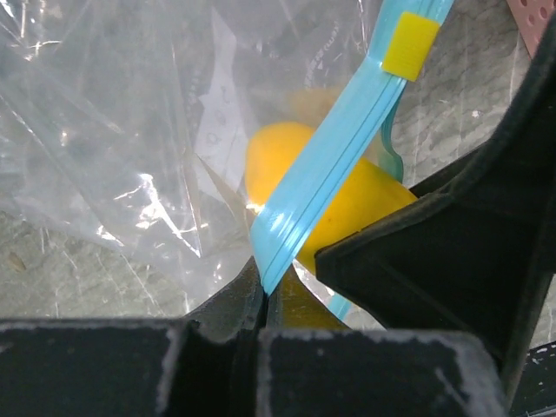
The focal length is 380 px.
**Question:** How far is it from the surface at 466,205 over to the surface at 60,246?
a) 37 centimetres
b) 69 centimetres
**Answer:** a

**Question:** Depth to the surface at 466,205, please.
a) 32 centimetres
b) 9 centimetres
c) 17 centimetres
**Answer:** b

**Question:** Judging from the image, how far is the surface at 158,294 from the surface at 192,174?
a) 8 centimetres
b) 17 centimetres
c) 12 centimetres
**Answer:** c

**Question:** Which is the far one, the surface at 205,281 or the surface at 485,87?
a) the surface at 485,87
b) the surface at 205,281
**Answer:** b

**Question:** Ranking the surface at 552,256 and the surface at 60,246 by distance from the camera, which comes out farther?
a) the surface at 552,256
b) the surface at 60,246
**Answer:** b

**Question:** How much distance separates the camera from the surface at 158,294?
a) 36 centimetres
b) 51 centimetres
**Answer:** a

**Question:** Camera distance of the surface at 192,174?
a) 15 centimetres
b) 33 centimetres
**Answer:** b

